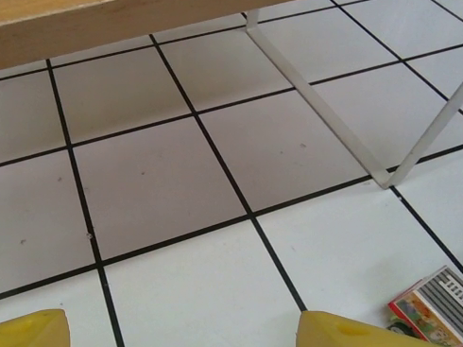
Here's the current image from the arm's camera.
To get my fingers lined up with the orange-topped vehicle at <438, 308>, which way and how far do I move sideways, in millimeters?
Right by 118 mm
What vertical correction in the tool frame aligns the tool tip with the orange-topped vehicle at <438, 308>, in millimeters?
Down by 50 mm
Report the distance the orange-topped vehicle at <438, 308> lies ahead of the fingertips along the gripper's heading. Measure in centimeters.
5.9 cm
